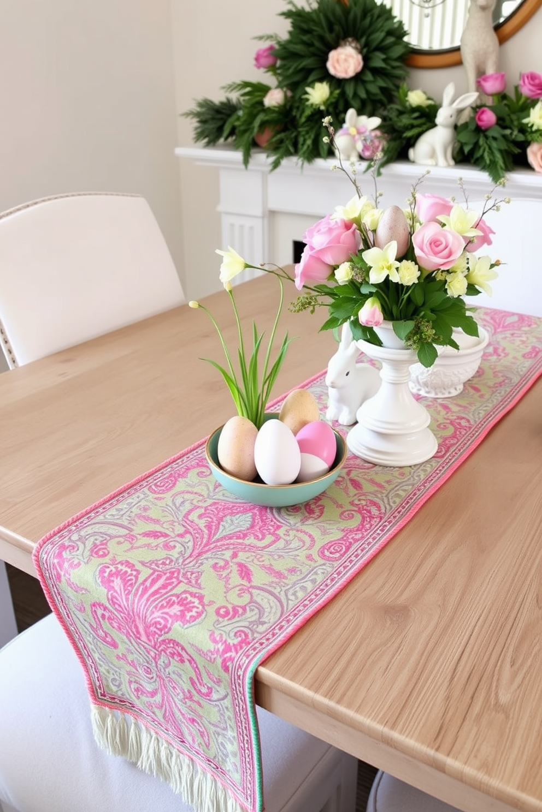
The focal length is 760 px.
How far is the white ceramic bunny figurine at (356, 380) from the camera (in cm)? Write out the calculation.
Edge pixels: (347, 322), (344, 425)
Actual size ≈ 14.8 cm
Size in the image = √((347 - 344)² + (425 - 322)²) = 103 px
Depth = focal length · actual size / size in the image = 760 · 14.8 / 103 = 109.2 cm
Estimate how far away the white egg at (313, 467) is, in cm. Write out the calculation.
Edge pixels: (300, 468), (329, 467)
Actual size ≈ 3.5 cm
Size in the image = √((329 - 300)² + (468 - 467)²) = 29 px
Depth = focal length · actual size / size in the image = 760 · 3.5 / 29 = 91.7 cm
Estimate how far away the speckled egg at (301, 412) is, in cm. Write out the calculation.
Edge pixels: (279, 420), (313, 397)
Actual size ≈ 5.3 cm
Size in the image = √((313 - 279)² + (420 - 397)²) = 41 px
Depth = focal length · actual size / size in the image = 760 · 5.3 / 41 = 98.2 cm
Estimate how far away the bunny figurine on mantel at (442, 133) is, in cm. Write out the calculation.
Edge pixels: (453, 83), (421, 165)
Actual size ≈ 25.5 cm
Size in the image = √((453 - 421)² + (165 - 83)²) = 88 px
Depth = focal length · actual size / size in the image = 760 · 25.5 / 88 = 220.2 cm
